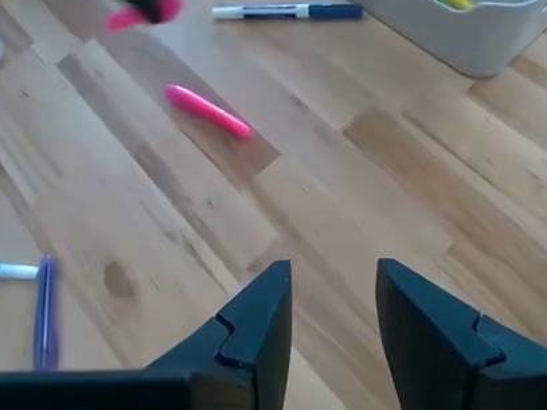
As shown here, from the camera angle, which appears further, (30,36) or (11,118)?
(30,36)

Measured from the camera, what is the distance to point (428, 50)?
346 mm

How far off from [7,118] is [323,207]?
0.985 ft

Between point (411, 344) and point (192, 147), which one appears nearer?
point (411, 344)

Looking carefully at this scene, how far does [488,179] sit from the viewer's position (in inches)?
11.80

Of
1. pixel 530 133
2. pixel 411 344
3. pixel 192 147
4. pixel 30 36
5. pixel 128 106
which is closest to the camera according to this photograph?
pixel 411 344

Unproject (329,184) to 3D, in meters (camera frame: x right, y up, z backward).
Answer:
(0.042, 0.015, -0.321)

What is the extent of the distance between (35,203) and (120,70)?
0.138 meters

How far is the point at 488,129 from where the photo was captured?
31.4 cm

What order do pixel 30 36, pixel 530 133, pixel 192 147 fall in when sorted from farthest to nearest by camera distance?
1. pixel 30 36
2. pixel 192 147
3. pixel 530 133

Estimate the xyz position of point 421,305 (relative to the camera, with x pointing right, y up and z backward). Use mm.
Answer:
(26, -18, -76)

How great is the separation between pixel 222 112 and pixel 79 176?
0.129m

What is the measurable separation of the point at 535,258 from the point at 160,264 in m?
0.257

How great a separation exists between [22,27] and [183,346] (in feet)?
1.609

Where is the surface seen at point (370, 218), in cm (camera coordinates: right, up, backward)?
(6.9, -0.9, -30.5)

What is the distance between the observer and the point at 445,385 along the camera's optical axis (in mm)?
65

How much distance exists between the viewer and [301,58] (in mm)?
369

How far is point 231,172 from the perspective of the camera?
33.9 centimetres

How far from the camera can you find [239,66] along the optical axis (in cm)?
37.8

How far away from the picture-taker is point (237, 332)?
0.226ft

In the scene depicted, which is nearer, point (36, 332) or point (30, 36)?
point (36, 332)

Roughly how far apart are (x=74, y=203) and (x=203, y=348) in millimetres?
327

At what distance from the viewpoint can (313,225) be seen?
31.1 centimetres
